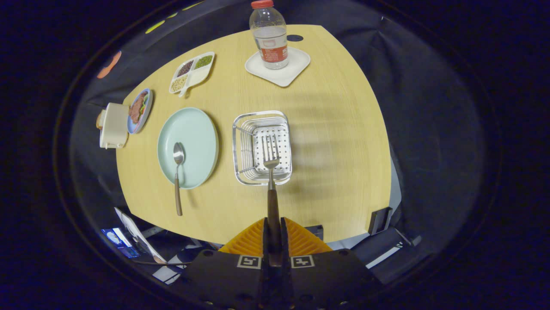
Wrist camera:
Q: How far is the spoon seen at (177, 172) from me, looking through this camera?
A: 0.257 m
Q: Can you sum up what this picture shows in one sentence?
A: A gripper holds a fork over a metal basket on a light wooden table, with a plate, a spoon, a bottle and some trays around it.
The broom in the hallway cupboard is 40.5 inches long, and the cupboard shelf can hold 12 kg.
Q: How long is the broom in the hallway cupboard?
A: 40.5 inches
Q: What's the 3D distance the spoon seen at (177, 172) to point (195, 187)?
A: 0.060 m
Q: Tell me the distance from the viewpoint to point (320, 205).
A: 0.251 m
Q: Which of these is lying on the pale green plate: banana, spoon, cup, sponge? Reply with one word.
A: Spoon
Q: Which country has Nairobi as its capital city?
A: Kenya
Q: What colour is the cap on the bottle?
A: Red
